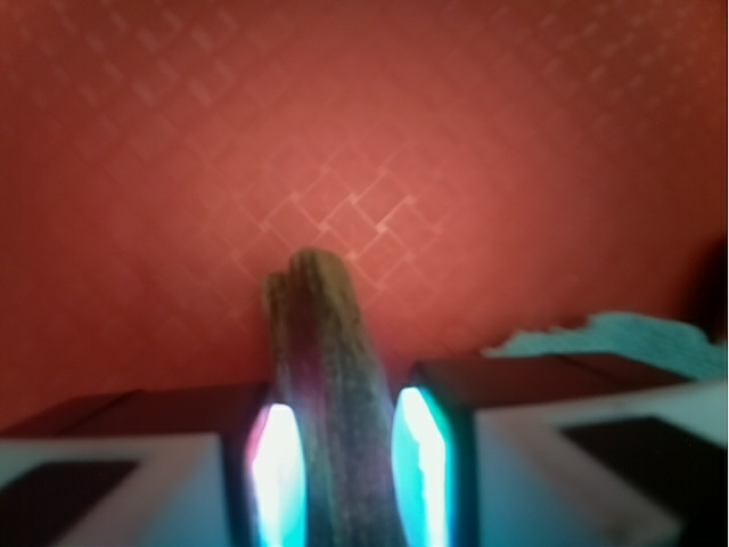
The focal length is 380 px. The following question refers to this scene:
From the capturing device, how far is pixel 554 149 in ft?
0.29

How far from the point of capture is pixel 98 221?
0.273 ft

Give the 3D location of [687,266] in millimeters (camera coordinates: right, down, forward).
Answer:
(89, -3, 91)

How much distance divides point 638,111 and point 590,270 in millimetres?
44

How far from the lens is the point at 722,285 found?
9.1 cm

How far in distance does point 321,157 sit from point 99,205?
52mm

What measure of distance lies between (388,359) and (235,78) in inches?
2.90

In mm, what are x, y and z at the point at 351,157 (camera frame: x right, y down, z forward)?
(1, -28, 86)

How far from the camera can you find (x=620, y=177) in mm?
89

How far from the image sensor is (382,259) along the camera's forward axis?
87 millimetres

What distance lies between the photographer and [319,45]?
8.5cm

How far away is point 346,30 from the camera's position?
0.09m

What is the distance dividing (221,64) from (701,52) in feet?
0.43

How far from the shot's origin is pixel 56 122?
8.2cm

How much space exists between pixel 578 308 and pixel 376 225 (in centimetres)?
5.3

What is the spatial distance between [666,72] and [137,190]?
13.9 cm

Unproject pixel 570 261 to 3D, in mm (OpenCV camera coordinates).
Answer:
(54, -4, 89)

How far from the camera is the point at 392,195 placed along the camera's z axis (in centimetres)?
8.6
